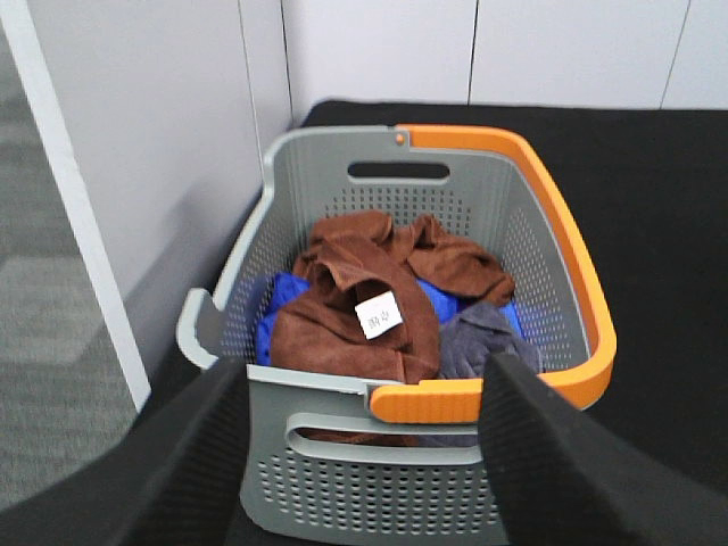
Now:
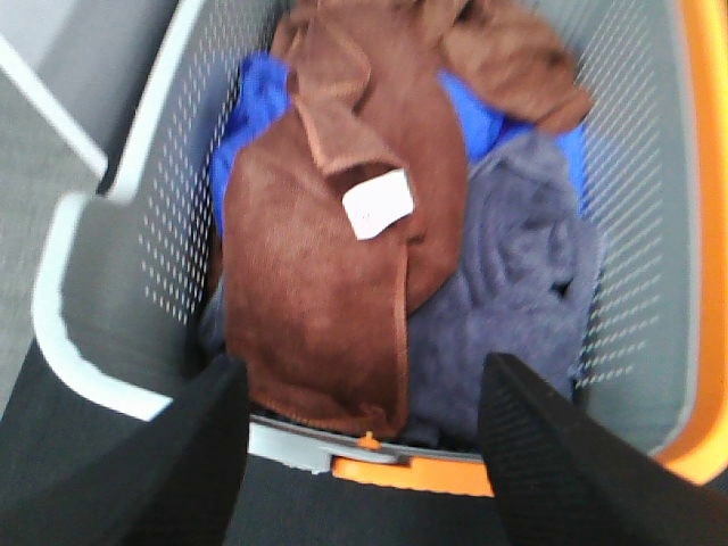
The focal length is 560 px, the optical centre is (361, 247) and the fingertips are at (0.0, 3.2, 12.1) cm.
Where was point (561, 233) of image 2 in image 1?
[510, 351]
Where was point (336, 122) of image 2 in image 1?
[348, 268]
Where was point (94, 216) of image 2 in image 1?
[208, 303]
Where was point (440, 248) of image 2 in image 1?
[425, 357]
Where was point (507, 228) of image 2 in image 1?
[471, 349]
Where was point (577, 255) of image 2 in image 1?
[523, 360]
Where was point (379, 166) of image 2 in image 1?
[378, 284]
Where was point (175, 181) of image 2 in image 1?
[237, 329]
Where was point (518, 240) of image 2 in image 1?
[480, 355]
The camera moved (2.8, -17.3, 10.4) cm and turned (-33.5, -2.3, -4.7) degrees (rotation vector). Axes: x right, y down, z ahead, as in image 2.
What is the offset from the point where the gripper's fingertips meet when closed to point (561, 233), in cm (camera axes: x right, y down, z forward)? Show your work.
Match in image 1: (510, 351)
Lens distortion: small
Without the rotation = (510, 351) rotated by (33.5, 2.3, 4.7) degrees = (550, 24)
Shift in y = 24 - 233 = -209 px
Pixels from centre = 24 - 247 = -223 px
Depth = (focal length * move down - pixels from centre * move ahead) / shift = (560 * (-17.3) - (-223) * 10.4) / (-209) = (-9688 - (-2319.2)) / (-209) = -7368.8 / (-209) = 35.3 cm
Right of the camera = (x - centre x) * depth / focal length = (561 - 361) * 35.3 / 560 = 12.6 cm
Down from the camera = (y - centre y) * depth / focal length = (233 - 247) * 35.3 / 560 = -0.9 cm
Offset = (right, down, depth) - fingertips = (12.6, -0.9, 35.3) - (0.0, 3.2, 12.1) = (12.6, -4.1, 23.2) cm
Is that point where the fingertips would close? no
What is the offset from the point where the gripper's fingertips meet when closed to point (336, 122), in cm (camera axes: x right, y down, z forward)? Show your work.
Match in image 1: (348, 268)
Lens distortion: small
Without the rotation = (348, 268) rotated by (33.5, 2.3, 4.7) degrees = (384, -94)
Shift in y = -94 - 122 = -216 px
Pixels from centre = -94 - 247 = -341 px
Depth = (focal length * move down - pixels from centre * move ahead) / shift = (560 * (-17.3) - (-341) * 10.4) / (-216) = (-9688 - (-3546.4)) / (-216) = -6141.6 / (-216) = 28.4 cm
Right of the camera = (x - centre x) * depth / focal length = (336 - 361) * 28.4 / 560 = -1.3 cm
Down from the camera = (y - centre y) * depth / focal length = (122 - 247) * 28.4 / 560 = -6.3 cm
Offset = (right, down, depth) - fingertips = (-1.3, -6.3, 28.4) - (0.0, 3.2, 12.1) = (-1.3, -9.5, 16.3) cm
Is that point where the fingertips would close? no
